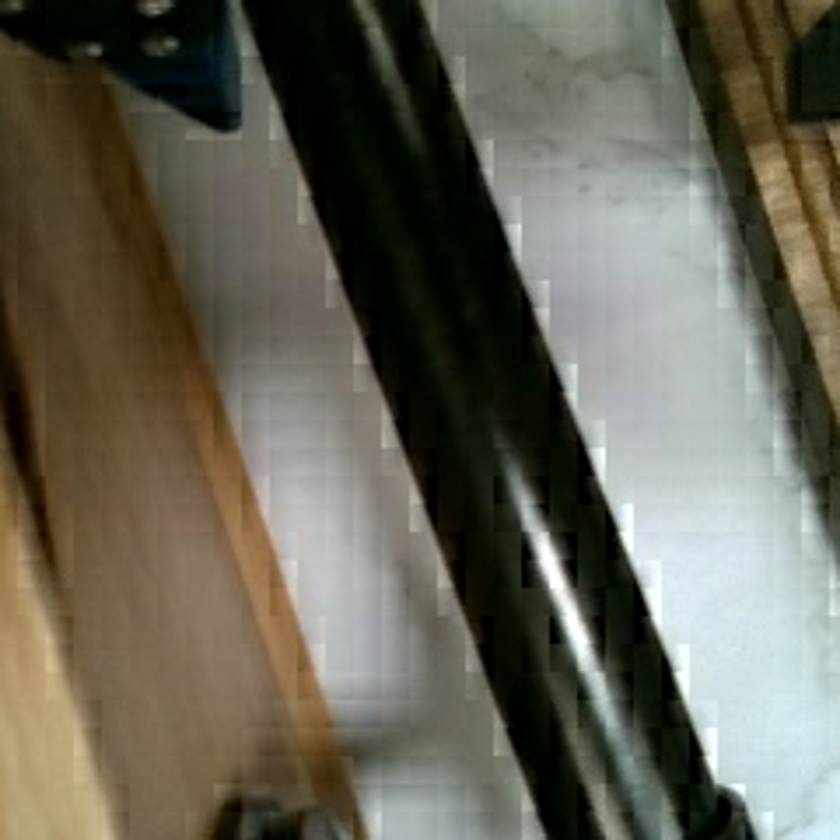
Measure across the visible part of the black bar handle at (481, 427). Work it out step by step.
Real span ~ 2.0 cm
Endpoints: (407, 457), (566, 393)
Span in the image = sqrt((566 - 407)**2 + (457 - 393)**2) = 171 px
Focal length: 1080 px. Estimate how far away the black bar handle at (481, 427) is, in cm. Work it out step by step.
Depth = focal length * real span / span in the image = 1080 * 2.0 / 171 = 12.6 cm
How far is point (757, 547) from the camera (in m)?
0.207
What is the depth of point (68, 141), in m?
0.169
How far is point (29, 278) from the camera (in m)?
0.124
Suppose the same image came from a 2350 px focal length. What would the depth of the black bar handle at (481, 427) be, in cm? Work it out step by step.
Depth = focal length * real span / span in the image = 2350 * 2.0 / 171 = 27.5 cm
